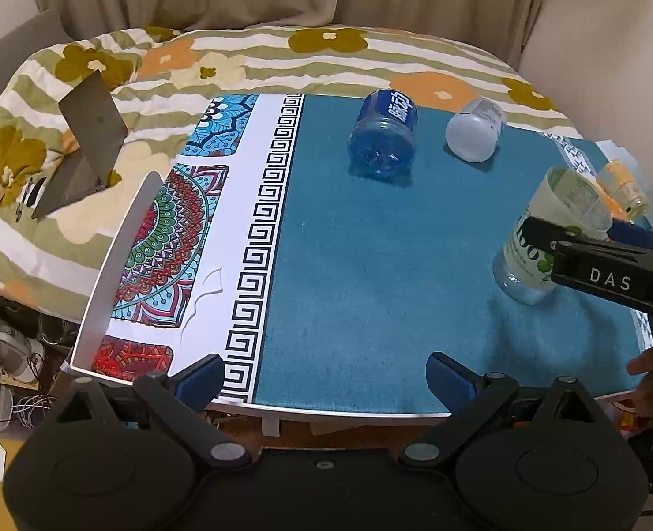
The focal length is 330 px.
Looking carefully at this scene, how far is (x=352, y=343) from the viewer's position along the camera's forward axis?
229mm

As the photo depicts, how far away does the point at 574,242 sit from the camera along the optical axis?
0.449ft

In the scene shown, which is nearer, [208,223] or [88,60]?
[208,223]

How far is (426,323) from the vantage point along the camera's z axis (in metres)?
0.240

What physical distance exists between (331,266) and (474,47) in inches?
55.08

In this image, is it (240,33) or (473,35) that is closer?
(240,33)

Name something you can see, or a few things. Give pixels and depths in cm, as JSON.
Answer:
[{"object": "laptop", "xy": [84, 148], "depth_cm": 46.9}]

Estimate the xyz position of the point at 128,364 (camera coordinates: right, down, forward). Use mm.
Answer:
(-144, 70, 199)

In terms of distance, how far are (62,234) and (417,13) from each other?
1.509m

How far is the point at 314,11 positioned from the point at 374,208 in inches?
47.06

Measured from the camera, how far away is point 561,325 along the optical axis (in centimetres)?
23.9

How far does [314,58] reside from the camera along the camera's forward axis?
85.4cm

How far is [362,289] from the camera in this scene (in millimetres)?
253

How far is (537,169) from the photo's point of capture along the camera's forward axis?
0.354m

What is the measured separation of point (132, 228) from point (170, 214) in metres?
0.044

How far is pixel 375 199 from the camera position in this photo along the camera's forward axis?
1.001ft

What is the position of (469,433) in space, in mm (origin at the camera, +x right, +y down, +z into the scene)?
(33, 38, 63)

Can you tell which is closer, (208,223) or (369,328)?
(369,328)
